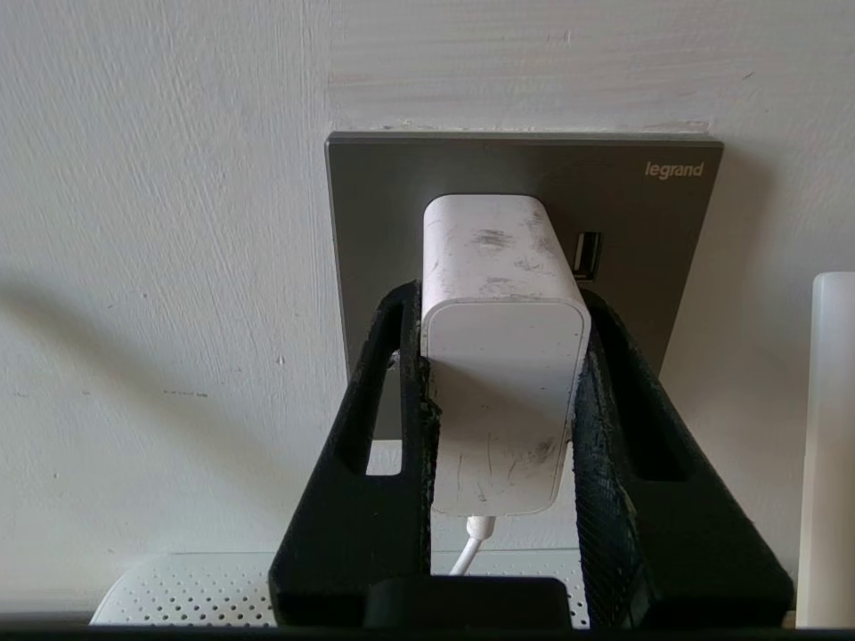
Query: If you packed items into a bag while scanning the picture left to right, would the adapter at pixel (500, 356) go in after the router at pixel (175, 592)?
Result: Yes.
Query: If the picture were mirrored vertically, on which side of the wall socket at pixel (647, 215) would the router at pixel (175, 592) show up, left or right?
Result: Left.
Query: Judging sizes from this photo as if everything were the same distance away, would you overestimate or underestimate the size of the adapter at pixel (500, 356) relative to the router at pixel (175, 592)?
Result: Overestimate.
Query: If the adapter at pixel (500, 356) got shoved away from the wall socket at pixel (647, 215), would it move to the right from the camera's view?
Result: No.
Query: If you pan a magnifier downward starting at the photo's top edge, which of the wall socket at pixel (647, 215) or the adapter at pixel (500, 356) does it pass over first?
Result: The wall socket.
